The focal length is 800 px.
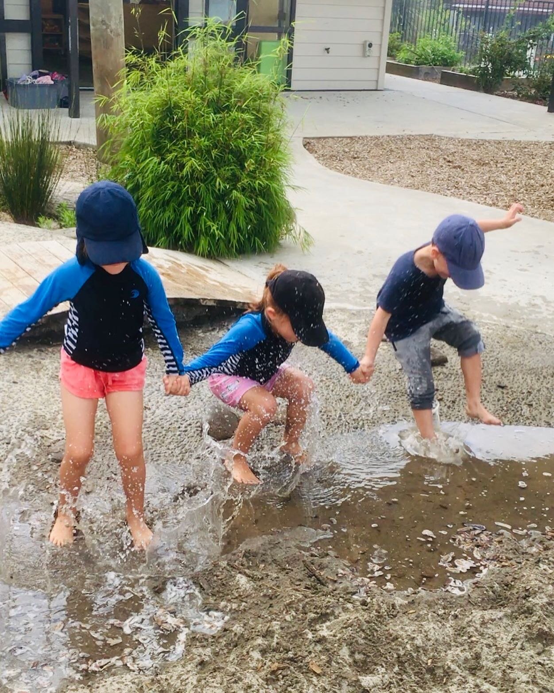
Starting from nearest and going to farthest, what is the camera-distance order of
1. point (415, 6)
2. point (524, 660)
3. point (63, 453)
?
point (524, 660), point (63, 453), point (415, 6)

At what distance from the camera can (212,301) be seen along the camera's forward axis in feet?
16.4

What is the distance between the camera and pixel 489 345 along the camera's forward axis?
16.4 feet

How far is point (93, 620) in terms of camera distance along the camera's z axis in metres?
2.62

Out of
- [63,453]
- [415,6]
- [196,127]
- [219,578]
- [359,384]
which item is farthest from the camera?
[415,6]

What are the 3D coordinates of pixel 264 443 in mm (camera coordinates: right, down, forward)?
(-60, 472, 3865)

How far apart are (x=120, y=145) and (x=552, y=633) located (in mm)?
5423

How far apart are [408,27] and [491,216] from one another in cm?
1840

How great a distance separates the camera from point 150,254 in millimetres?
5578

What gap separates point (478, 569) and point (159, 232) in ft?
13.2

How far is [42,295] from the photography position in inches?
108

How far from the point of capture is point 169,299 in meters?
4.83

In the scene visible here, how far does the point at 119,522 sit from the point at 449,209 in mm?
6210

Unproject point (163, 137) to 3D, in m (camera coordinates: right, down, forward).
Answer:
(-0.88, -1.62, 6.16)

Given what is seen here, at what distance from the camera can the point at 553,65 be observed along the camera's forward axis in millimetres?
18266

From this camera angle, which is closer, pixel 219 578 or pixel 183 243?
pixel 219 578

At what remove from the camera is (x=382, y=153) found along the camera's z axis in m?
11.5

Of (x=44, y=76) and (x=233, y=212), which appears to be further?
(x=44, y=76)

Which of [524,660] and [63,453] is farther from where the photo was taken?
[63,453]

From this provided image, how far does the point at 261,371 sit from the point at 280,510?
60 centimetres

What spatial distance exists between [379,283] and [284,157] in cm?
134

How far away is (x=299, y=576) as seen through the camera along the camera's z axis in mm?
2865

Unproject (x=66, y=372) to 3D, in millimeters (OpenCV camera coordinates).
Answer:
(-763, 96, 2891)
